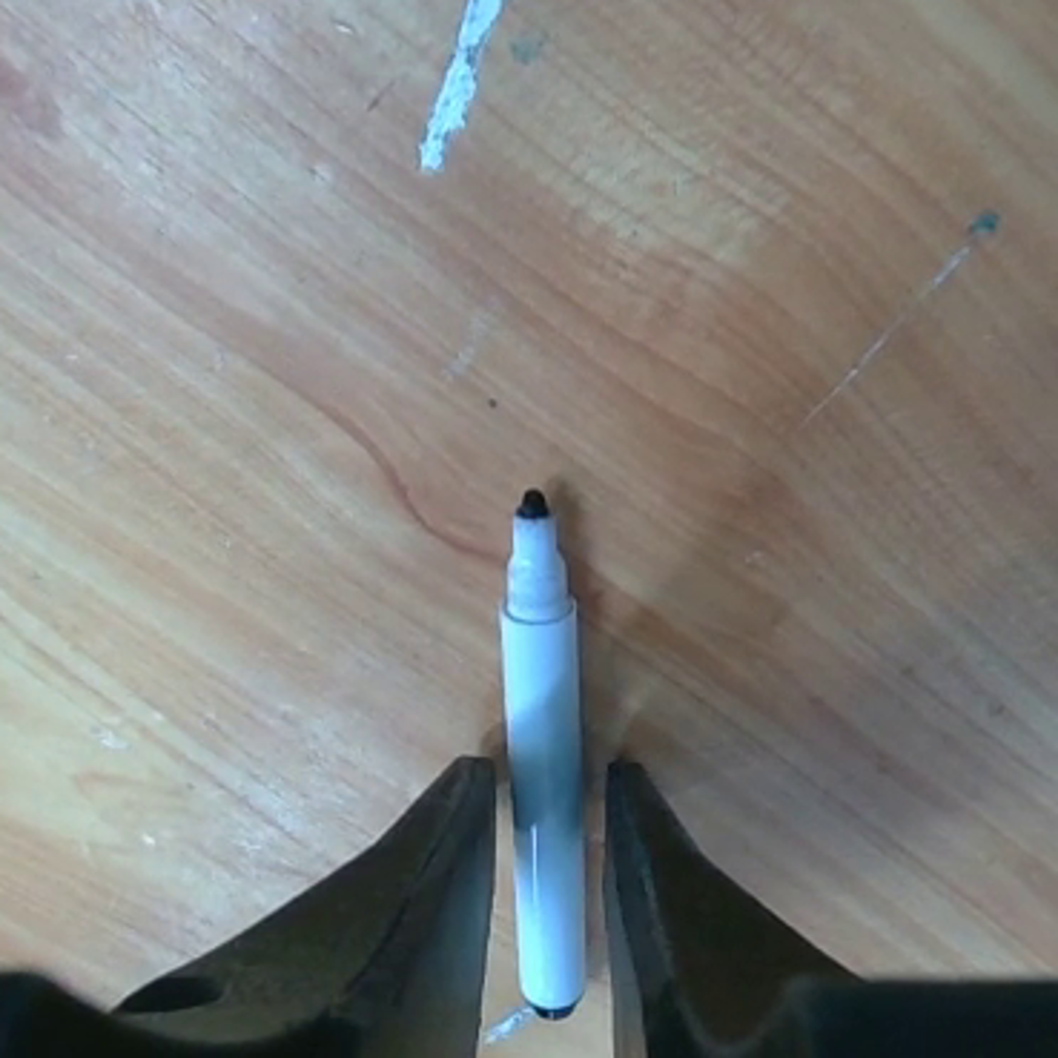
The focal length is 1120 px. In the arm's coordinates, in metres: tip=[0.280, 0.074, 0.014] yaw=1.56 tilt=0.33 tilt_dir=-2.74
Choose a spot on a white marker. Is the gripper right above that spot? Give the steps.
White marker: at (537, 620)
Spot straight below the gripper: (548, 790)
Error right in the image ≈ 0.000 m
Error up in the image ≈ 0.029 m
Image right, in the arm's axes = (cos(yaw), sin(yaw)) = (cos(1.56), sin(1.56)) = (0.011, 1.000)
Image up, in the arm's axes = (-sin(yaw), cos(yaw)) = (-1.000, 0.011)
Move = error right × image right + error up × image up = 0.000 × (0.011, 1.000) + 0.029 × (-1.000, 0.011) = (-0.029, 0.000) m
Target = tip + move = (0.280, 0.074) + (-0.029, 0.000) = (0.251, 0.074) m
Distance to move = √((-0.029)² + 0.000²) = 0.029 m
Lined up (within 0.02 m)? 0.029 ≥ 0.02, so no
